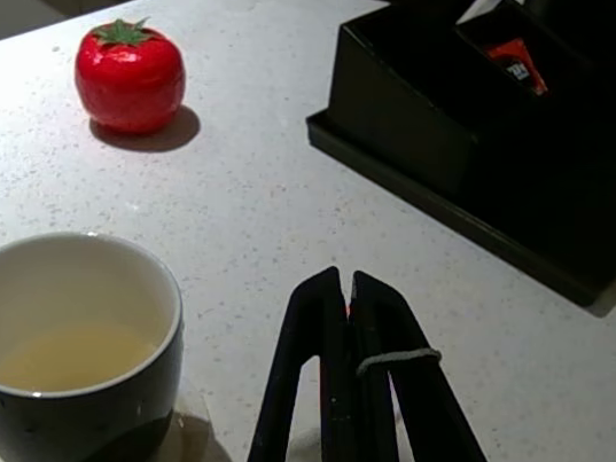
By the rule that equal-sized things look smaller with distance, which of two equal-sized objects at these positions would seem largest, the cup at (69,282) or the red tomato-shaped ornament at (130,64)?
The cup
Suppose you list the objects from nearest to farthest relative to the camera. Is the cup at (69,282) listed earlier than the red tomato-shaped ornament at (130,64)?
Yes
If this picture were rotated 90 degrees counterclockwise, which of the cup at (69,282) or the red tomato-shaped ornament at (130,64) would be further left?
The red tomato-shaped ornament
